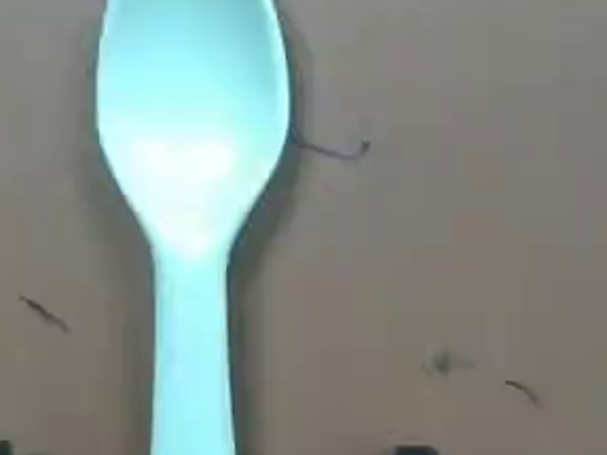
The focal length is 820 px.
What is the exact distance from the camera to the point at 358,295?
5.87 inches

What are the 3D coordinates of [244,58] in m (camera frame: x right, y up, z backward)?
(-0.010, 0.029, -0.136)

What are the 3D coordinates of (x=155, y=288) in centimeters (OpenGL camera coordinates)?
(-2.7, -1.1, -15.0)

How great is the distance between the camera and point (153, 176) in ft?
0.454

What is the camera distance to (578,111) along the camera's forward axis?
0.144 metres

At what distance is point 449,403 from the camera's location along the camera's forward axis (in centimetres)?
15.1

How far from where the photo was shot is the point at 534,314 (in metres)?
0.149

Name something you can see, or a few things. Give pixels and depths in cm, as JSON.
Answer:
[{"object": "spoon", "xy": [189, 157], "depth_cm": 13.9}]

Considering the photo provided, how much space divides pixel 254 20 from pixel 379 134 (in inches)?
1.17

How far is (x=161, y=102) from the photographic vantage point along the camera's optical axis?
138 mm

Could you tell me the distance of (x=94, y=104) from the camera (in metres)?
0.145

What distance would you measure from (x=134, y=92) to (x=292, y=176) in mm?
32

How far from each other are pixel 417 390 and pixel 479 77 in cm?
5.7

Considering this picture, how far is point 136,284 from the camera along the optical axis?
5.90 inches

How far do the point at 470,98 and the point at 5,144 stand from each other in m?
0.084
